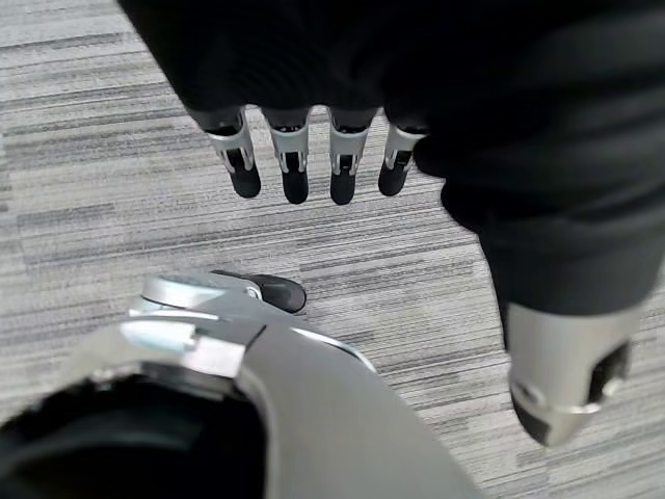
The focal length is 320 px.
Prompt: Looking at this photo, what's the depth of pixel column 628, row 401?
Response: About 26.2 inches from the camera.

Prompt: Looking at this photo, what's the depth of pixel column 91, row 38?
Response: About 21.5 inches from the camera.

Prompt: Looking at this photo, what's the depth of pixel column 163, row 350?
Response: About 5.0 inches from the camera.

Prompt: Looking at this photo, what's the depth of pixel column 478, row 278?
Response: About 24.7 inches from the camera.

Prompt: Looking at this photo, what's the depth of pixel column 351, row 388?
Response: About 4.5 inches from the camera.

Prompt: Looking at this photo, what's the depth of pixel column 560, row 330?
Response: About 2.8 inches from the camera.

